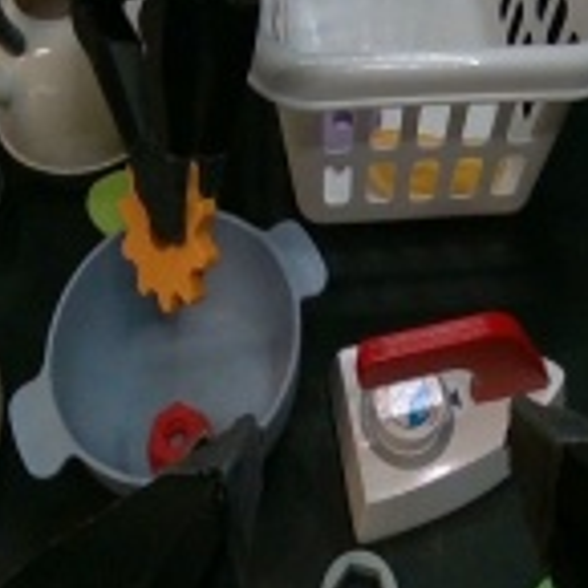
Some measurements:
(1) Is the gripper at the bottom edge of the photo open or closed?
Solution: Open
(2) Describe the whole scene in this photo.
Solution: Several toy-like objects sit on a dark surface, seen from above. A blue-grey pot with two handles holds a red ring-shaped piece, and a black gripper holds an orange gear over it. A white toy iron with a red handle is on the right, and a pale slotted basket with yellow and purple things inside is at the top.
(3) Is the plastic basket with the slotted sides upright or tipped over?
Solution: Upright
(4) In terms of distance to the camera, which is greater: point (573, 188) or point (318, 399)?
Solution: Point (573, 188).
(5) Order point (415, 366) and the bowl @ (135, 358) by distance to the camera: which is closest?
Solution: Point (415, 366).
(6) How far back from the lens is point (152, 350)?
Solution: 34.8 cm.
(7) Say the depth of point (423, 261).
Solution: 38.1 cm.
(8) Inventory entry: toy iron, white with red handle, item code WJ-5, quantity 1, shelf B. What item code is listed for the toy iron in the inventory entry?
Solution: WJ-5
